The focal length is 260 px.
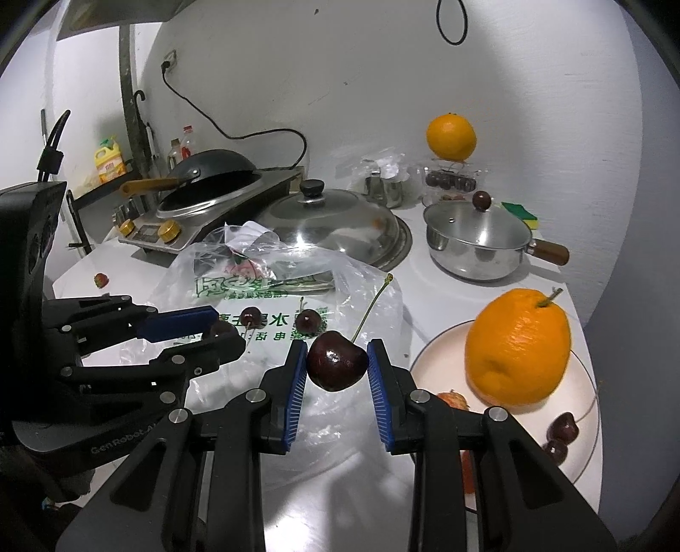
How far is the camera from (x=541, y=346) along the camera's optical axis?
0.128m

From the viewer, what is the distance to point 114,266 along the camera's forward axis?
1.598 feet

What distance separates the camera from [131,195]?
32.8cm

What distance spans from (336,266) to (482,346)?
16.3 centimetres

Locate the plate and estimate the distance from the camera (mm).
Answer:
[442, 361], 212 mm

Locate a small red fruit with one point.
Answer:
[101, 279]

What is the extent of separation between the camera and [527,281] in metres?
0.311

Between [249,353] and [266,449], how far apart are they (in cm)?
21.5

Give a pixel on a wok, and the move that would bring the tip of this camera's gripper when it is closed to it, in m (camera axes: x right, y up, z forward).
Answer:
(221, 164), offset (-0.289, 0.318, 0.433)

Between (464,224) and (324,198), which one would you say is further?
(324,198)

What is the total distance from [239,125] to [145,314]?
2.562 feet

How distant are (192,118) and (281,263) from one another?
84.9 centimetres

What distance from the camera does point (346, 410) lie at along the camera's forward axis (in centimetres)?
18.0

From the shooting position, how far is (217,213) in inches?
16.33

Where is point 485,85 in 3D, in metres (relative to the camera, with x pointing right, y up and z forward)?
(0.323, 0.419, 0.383)

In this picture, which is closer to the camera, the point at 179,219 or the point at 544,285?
the point at 544,285

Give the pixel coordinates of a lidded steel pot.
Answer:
(478, 238)

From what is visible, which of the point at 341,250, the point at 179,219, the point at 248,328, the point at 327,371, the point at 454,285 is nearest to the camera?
the point at 327,371

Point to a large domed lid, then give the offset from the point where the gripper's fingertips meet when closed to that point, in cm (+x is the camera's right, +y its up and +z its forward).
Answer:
[332, 225], offset (-0.8, 11.2, 24.6)

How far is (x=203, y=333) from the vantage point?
15.5 cm

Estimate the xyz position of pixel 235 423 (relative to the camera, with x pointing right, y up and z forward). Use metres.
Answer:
(-0.029, -0.042, 0.063)

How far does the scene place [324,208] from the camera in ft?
1.314
